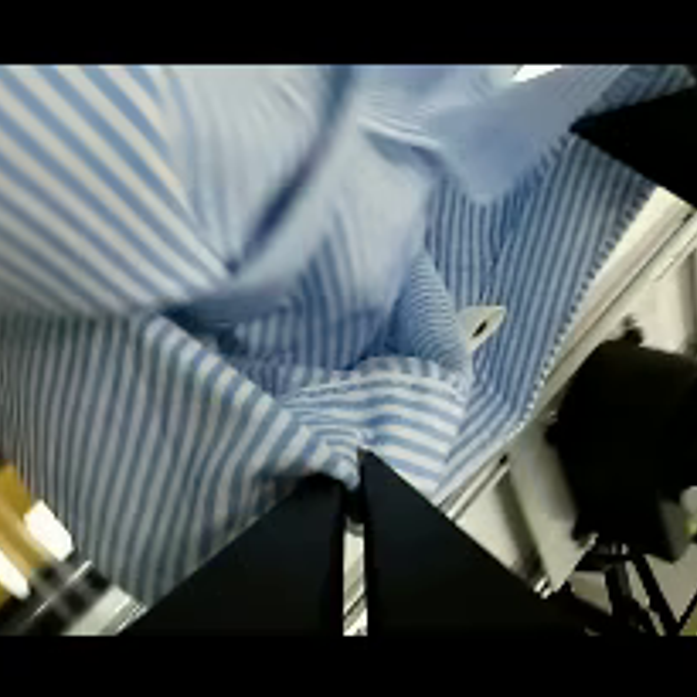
### How far from the camera would you say the spot at (583, 341) is? (Unit: centimetres) Round it. Reply in plain English.
The spot at (583, 341) sits about 57 cm away.

### distance camera the spot at (515, 552)
(Unit: centimetres) Round it. Reply in plain English.
Somewhere near 58 cm.

### How far would I have to move to get from the spot at (576, 334) to the spot at (583, 341) in a straight line? (Unit: centimetres) Round it. Reply in plain English.
About 1 cm.

### What's the distance to the spot at (623, 300) from the camera position? (Unit: centimetres) Round it. Reply in plain English.
About 59 cm from the camera.

### Give the depth of the spot at (620, 321) relative to the camera. (Unit: centimetres) Round it. Reply in plain English.
Roughly 58 cm from the viewpoint.

